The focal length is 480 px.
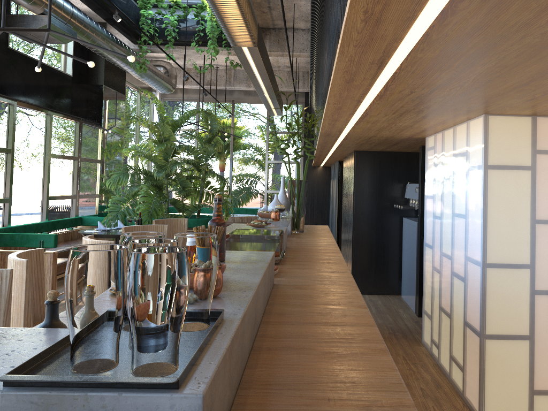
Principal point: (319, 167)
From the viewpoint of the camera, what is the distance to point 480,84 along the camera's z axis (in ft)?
7.45

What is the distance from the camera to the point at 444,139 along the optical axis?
161 inches

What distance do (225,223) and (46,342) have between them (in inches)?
40.5

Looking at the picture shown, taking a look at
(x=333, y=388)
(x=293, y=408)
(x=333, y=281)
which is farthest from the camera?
(x=333, y=281)

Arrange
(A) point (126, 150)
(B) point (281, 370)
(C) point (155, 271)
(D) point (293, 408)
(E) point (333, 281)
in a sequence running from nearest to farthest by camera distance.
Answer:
(C) point (155, 271)
(D) point (293, 408)
(B) point (281, 370)
(E) point (333, 281)
(A) point (126, 150)

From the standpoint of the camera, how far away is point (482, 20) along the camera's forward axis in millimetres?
1406

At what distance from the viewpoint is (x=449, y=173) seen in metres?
3.91

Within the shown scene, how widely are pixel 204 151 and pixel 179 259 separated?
351 inches

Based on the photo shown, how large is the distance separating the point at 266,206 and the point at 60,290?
147 inches

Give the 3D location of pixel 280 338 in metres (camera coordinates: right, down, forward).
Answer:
(-0.12, 0.53, 1.47)

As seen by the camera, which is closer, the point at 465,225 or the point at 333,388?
the point at 333,388

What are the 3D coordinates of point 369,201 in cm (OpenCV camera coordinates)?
(71, 48, 672)

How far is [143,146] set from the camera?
1008 centimetres

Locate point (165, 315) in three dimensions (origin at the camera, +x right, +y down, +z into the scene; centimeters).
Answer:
(-25, 24, 78)

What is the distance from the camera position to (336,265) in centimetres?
284

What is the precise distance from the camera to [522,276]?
3139 mm

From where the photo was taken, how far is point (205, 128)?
9.33m

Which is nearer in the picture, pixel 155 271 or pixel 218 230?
pixel 155 271

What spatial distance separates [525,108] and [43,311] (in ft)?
10.1

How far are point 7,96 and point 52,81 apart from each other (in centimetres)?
119

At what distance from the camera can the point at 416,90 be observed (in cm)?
244

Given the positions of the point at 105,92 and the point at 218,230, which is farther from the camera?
the point at 105,92

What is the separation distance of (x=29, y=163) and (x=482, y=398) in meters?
7.08
